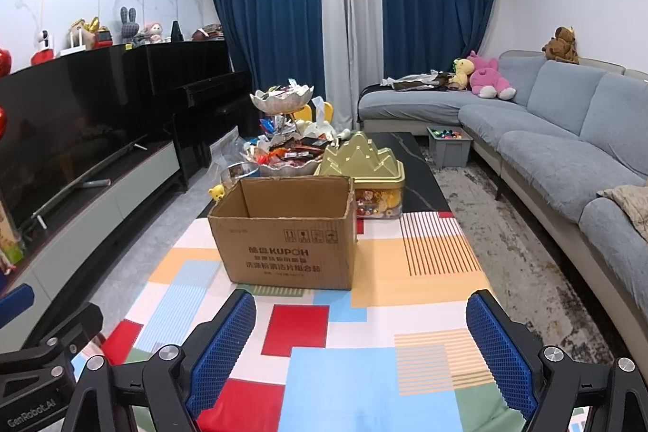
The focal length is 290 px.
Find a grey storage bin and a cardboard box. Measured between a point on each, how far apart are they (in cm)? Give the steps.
Grey storage bin: pixel (450, 152), depth ≈ 187.8 cm
Cardboard box: pixel (279, 231), depth ≈ 43.4 cm
Gap in the image plane ≈ 83.1 cm
Depth gap = 187.8 - 43.4 = 144.4 cm
Distance = √(gap in the image plane² + depth gap²) = √(83.1² + 144.4²) = 166.6 cm
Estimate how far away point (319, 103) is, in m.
1.02
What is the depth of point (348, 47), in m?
2.50
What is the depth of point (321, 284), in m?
0.49
